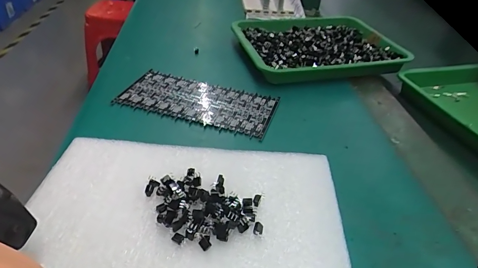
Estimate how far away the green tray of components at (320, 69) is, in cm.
47.4
